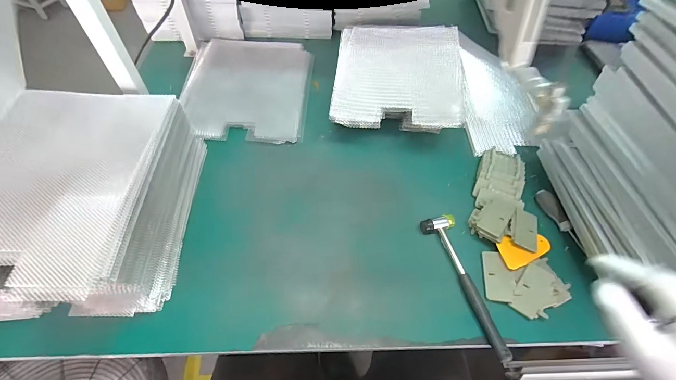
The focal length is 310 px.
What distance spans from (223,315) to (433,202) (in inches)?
16.98

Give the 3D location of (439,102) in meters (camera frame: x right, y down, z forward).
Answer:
(0.197, -0.171, 0.605)

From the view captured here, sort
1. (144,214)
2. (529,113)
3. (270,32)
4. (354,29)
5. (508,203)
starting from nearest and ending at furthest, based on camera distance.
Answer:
1. (144,214)
2. (508,203)
3. (529,113)
4. (354,29)
5. (270,32)

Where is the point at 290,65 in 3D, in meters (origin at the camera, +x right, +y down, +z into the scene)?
(-0.123, -0.325, 0.811)

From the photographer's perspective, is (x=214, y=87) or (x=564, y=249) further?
(x=214, y=87)

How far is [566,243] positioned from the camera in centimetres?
57.0

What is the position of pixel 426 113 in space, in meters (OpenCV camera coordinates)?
(0.172, -0.149, 0.606)

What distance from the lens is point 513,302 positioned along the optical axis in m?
0.50

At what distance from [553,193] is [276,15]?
0.81 m

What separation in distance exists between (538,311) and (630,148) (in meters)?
0.28

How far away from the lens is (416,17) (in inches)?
35.54

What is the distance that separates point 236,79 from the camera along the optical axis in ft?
2.54

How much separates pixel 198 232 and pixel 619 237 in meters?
0.68

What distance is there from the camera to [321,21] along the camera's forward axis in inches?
34.44

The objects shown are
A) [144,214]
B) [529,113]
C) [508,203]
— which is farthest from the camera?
[529,113]

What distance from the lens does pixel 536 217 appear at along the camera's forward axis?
1.921 ft

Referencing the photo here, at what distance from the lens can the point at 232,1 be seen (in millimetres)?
788

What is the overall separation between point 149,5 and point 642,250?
1.12 m

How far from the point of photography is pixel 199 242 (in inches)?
21.08

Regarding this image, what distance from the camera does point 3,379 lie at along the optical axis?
68.2 centimetres

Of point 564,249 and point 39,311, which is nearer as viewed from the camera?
point 39,311

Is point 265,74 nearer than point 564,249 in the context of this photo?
No

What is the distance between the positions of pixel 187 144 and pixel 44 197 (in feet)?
0.76
